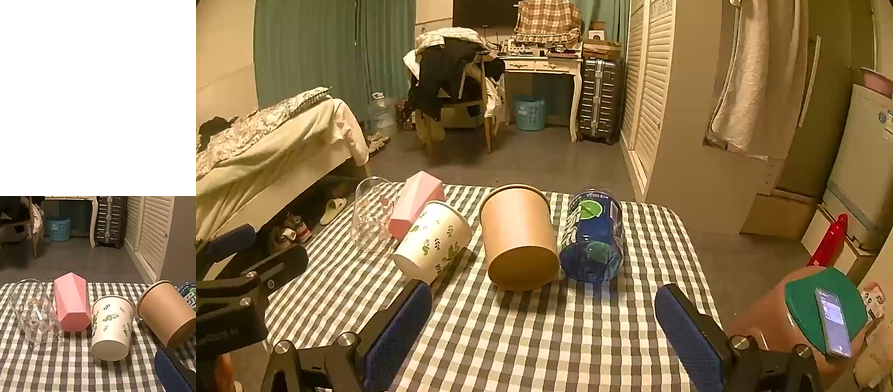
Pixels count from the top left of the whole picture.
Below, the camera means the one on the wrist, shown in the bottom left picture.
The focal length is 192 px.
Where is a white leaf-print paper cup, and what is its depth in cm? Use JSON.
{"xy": [112, 327], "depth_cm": 25.5}
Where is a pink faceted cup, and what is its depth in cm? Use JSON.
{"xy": [72, 305], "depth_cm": 30.8}
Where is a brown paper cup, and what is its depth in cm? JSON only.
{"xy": [168, 314], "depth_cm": 26.7}
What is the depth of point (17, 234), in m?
2.188
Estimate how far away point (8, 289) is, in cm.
43.7
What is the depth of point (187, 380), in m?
0.071
